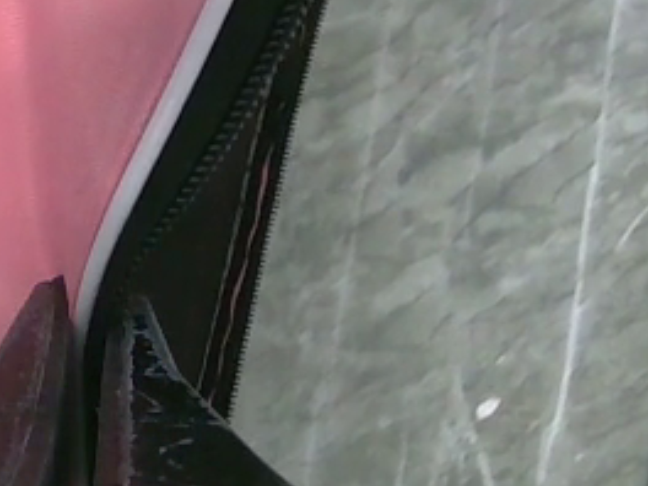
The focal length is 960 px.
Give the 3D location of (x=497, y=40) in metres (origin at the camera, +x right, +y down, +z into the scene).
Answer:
(0.049, -0.059, 0.290)

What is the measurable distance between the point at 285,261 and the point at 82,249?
0.139 meters

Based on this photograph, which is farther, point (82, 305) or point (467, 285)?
point (467, 285)

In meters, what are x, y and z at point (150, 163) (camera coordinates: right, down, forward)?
(-0.025, -0.011, 0.136)

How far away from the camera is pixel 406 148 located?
0.931ft

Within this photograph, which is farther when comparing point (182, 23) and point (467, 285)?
point (467, 285)

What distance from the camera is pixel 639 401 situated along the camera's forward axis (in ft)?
1.084

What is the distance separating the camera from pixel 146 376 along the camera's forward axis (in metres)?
0.104

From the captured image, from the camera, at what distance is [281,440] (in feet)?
0.925

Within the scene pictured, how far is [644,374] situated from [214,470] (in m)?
0.271

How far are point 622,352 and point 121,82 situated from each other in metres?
0.227

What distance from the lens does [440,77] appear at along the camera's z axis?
0.934 ft

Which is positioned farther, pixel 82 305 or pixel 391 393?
pixel 391 393

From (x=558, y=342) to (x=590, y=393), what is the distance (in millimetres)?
21

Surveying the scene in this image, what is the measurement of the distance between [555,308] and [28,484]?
25.5cm

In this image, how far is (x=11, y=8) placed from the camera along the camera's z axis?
152mm

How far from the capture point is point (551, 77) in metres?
0.299

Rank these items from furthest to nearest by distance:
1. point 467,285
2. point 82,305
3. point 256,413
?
point 467,285
point 256,413
point 82,305

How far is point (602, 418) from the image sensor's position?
1.068ft

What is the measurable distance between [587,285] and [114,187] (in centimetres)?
21.0

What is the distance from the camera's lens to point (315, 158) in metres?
0.273

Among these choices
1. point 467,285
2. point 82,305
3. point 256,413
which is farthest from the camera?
point 467,285

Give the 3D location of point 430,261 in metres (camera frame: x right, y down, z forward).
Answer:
(0.030, 0.005, 0.293)
